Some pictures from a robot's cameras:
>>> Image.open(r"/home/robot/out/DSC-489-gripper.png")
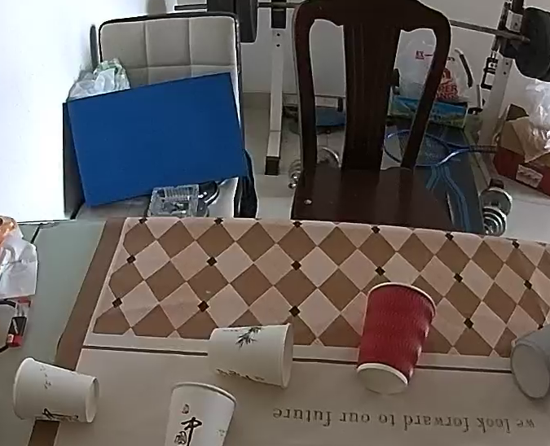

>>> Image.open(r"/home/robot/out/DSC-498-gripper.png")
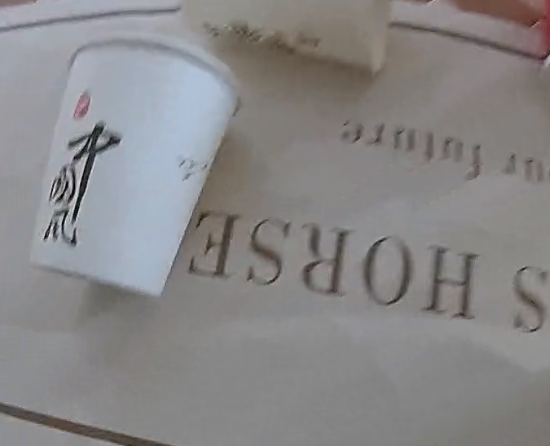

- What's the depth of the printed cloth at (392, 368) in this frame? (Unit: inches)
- 7.4 inches.
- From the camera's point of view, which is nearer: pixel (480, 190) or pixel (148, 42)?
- Pixel (148, 42).
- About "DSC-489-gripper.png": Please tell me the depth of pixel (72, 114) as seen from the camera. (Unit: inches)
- 47.0 inches.
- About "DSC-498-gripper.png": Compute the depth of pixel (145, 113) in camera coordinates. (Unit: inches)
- 6.6 inches.
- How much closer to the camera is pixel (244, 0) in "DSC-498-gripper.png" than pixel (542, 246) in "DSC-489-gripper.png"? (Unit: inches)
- 22.4 inches.
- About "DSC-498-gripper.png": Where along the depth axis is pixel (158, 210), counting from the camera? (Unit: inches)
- 6.8 inches.
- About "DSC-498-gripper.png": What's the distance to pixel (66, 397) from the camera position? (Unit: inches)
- 7.5 inches.
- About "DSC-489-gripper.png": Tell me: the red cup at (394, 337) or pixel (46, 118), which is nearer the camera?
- The red cup at (394, 337).
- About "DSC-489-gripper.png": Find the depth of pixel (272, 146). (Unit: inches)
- 88.0 inches.
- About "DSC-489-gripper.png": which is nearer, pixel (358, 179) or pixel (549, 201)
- Pixel (358, 179).
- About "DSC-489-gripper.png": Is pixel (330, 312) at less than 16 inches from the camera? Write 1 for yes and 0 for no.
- 0
